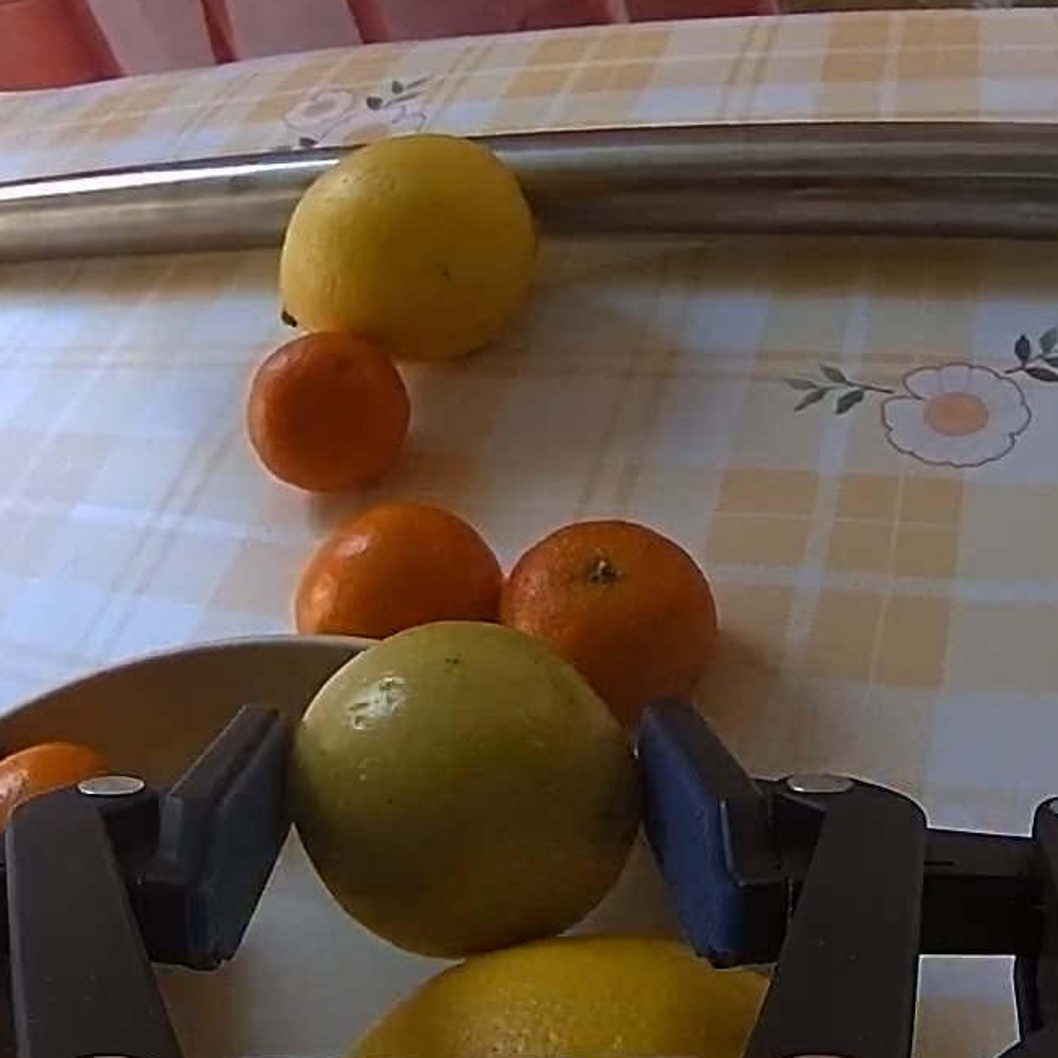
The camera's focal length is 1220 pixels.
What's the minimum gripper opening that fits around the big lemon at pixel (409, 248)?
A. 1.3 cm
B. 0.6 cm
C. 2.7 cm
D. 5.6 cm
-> D. 5.6 cm
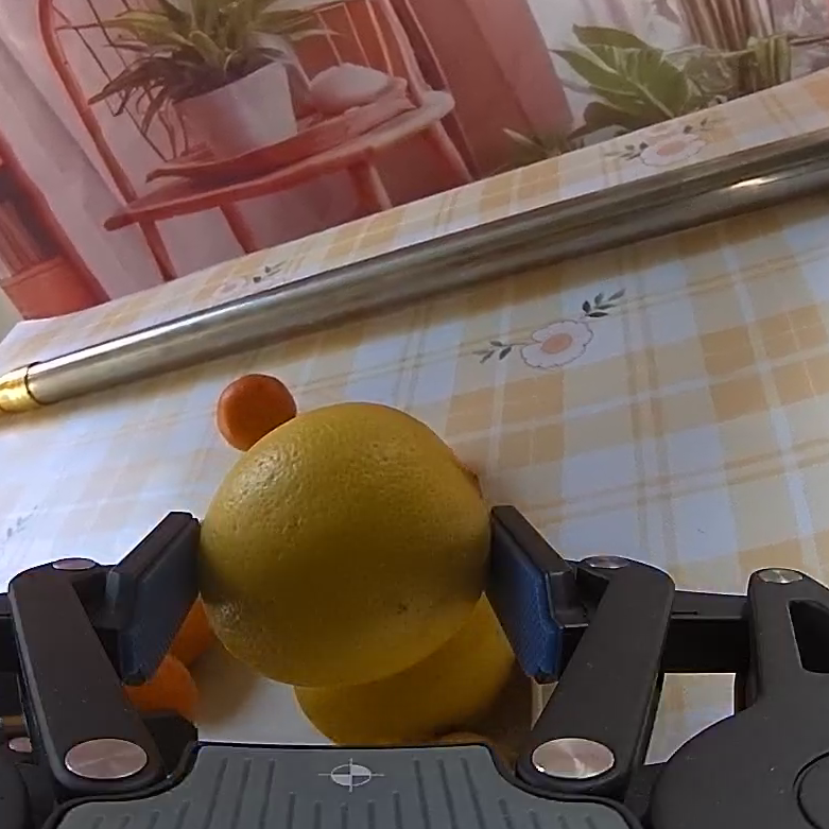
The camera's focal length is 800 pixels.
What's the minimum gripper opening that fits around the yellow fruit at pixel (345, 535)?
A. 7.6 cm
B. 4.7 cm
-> B. 4.7 cm
